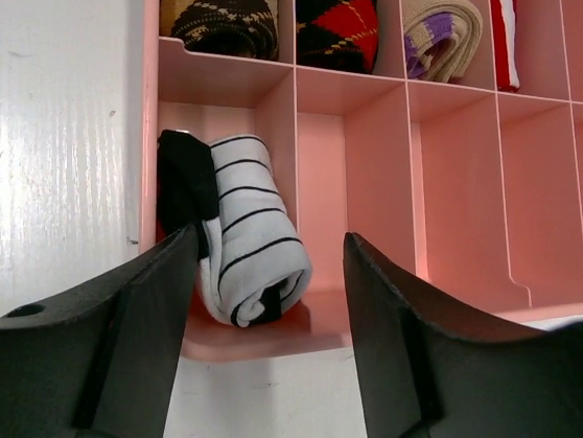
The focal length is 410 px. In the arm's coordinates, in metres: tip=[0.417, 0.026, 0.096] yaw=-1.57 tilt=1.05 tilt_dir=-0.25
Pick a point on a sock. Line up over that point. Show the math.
Sock: pixel (263, 275)
Spot straight below the gripper: (261, 238)
Error right in the picture ≈ 0.000 m
Error up in the picture ≈ -0.013 m
Picture right, in the arm's axes = (cos(yaw), sin(yaw)) = (cos(-1.57), sin(-1.57)) = (0.001, -1.000)
Picture up, in the arm's axes = (-sin(yaw), cos(yaw)) = (1.000, 0.001)
Move = error right · picture right + error up · picture up = 0.000 · (0.001, -1.000) + (-0.013) · (1.000, 0.001) = (-0.013, 0.000) m
Goal = tip + move = (0.417, 0.026) + (-0.013, 0.000) = (0.404, 0.026) m
Length of the move = √((-0.013)² + 0.000²) = 0.013 m
Lined up before the move (within 0.02 m)? 0.013 < 0.02, so yes
